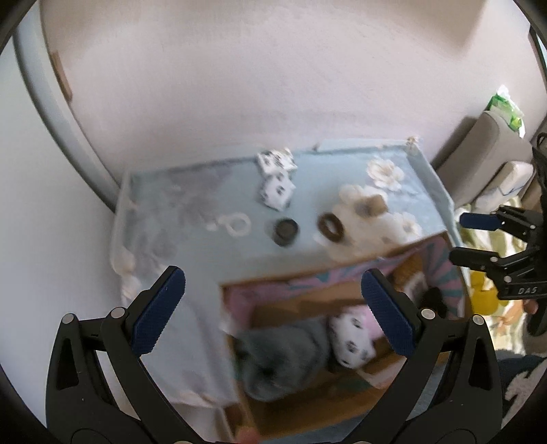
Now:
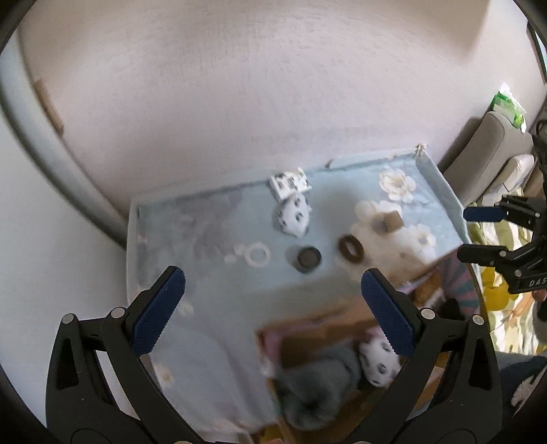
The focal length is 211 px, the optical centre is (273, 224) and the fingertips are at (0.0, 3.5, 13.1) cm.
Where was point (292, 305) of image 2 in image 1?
[267, 274]
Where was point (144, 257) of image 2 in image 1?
[132, 222]
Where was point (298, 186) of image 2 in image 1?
[284, 164]
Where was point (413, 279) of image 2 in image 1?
[388, 256]
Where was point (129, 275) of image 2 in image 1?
[116, 239]
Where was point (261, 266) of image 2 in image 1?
[240, 235]
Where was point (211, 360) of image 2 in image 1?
[182, 324]
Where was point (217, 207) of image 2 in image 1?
[205, 180]
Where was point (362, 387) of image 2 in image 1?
[333, 368]
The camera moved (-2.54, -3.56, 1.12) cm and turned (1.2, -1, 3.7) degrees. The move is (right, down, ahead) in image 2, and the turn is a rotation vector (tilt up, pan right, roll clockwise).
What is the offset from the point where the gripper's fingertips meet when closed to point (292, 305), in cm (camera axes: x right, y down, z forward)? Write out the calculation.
Match in image 1: (267, 274)
Lens distortion: too large to triangulate
Depth ~ 27.9 cm
Right of the camera ~ 2.7 cm
Down from the camera ~ 11.3 cm
Offset = (right, down, depth) - fingertips = (2.7, 11.3, 27.9) - (0.0, 3.5, 13.1) = (2.7, 7.8, 14.8) cm
Between the fingers? no
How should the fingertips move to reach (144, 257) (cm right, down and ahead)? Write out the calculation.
Match in image 1: (132, 222)
Lens distortion: too large to triangulate
Depth ~ 28.2 cm
Right of the camera ~ -20.1 cm
Down from the camera ~ 5.2 cm
Offset = (right, down, depth) - fingertips = (-20.1, 5.2, 28.2) - (0.0, 3.5, 13.1) = (-20.1, 1.7, 15.1) cm
Between the fingers? no
